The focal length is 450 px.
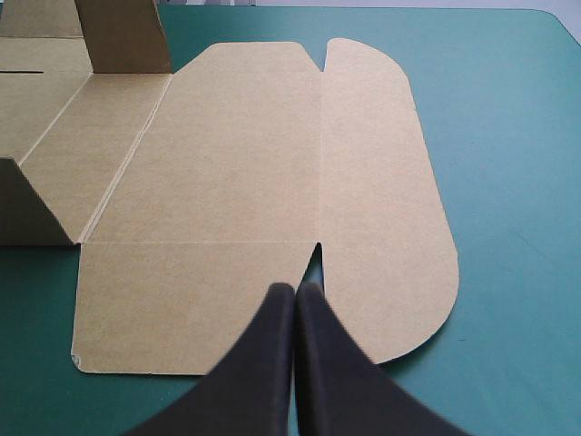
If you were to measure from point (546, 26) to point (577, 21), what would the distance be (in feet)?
0.236

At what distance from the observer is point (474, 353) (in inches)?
10.85

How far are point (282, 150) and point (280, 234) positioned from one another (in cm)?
11.3

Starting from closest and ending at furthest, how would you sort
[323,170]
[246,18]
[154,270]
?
[154,270] < [323,170] < [246,18]

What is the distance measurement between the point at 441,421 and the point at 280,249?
275mm

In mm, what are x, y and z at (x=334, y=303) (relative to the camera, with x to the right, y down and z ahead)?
(30, 72, 301)

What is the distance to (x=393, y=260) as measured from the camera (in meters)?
0.329

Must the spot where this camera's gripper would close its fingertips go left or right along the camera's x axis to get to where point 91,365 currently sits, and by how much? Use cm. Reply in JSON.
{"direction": "left", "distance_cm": 12.0}

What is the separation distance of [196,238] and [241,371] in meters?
0.276

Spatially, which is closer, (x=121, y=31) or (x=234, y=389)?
(x=234, y=389)

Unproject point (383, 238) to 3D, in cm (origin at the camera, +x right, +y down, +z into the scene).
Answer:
(7.3, 3.2, 34.6)

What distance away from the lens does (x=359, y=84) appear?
20.71 inches

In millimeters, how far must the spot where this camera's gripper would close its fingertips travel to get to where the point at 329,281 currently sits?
196

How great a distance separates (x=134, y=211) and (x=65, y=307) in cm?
9.4

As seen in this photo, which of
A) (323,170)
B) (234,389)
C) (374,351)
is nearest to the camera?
(234,389)

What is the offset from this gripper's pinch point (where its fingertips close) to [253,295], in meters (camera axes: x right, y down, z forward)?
(-0.025, 0.036, 0.184)

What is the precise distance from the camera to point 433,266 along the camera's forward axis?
1.064ft

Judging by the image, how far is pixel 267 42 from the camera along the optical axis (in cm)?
61.6

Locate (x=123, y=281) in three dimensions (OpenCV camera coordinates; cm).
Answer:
(-11.7, 5.9, 31.7)

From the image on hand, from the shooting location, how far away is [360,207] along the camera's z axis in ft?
1.219

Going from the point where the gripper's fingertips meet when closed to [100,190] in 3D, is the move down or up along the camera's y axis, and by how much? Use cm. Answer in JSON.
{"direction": "up", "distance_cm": 3.7}

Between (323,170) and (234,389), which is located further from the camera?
(323,170)

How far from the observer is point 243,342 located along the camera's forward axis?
0.287ft

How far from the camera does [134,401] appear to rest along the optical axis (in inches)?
10.08

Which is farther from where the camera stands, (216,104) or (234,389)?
(216,104)

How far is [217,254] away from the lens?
13.12 inches

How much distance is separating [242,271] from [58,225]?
0.136 meters
